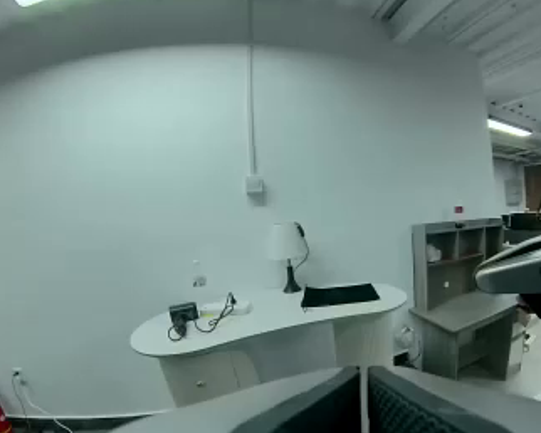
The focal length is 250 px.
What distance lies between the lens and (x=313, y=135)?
1438mm

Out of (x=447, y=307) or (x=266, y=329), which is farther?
(x=447, y=307)

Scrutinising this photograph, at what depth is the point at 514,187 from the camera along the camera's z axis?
3.625 metres

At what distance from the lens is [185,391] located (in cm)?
86.1

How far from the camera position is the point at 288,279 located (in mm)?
1309

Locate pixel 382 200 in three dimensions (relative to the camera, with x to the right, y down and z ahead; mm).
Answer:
(676, -111, 1464)

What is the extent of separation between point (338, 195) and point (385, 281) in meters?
0.631

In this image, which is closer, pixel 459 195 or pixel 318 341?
pixel 318 341

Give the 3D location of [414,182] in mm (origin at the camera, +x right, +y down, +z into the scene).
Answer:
(926, -253, 1491)

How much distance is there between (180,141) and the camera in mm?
1373

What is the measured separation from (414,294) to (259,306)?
1.090m

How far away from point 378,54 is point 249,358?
194.8 cm

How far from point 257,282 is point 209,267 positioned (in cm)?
26.7

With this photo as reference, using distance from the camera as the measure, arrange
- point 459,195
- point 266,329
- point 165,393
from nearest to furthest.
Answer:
point 266,329 → point 165,393 → point 459,195

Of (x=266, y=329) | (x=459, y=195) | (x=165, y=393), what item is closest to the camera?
(x=266, y=329)

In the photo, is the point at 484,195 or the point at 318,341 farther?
the point at 484,195

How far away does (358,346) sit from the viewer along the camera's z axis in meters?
0.975

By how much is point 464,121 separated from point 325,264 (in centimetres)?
158.4

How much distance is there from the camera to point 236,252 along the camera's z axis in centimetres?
138.4

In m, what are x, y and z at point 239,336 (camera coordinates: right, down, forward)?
(-0.125, 0.410, 0.856)

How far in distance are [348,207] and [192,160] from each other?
890mm

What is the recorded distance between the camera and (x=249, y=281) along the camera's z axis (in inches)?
54.56

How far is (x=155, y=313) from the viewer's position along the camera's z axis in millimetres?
1333
